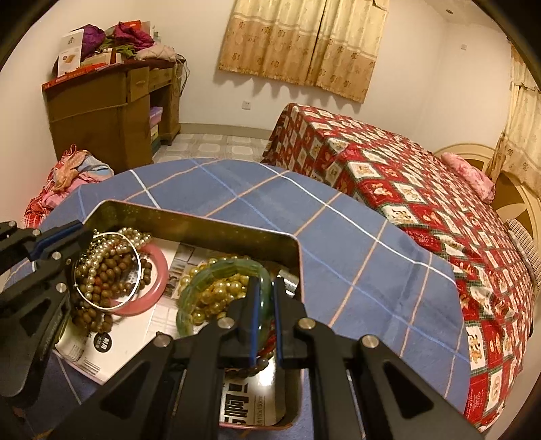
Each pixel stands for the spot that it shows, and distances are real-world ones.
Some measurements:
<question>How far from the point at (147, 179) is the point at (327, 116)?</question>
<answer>1.018 m</answer>
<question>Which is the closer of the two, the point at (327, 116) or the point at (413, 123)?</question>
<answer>The point at (327, 116)</answer>
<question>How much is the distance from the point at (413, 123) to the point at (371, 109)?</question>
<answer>0.750 m</answer>
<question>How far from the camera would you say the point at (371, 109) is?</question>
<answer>1.885 m</answer>
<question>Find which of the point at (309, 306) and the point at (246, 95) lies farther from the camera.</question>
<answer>The point at (246, 95)</answer>
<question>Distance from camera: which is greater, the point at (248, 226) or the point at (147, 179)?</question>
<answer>The point at (147, 179)</answer>
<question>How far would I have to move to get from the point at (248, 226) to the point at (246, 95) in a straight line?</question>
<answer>2.092 m</answer>
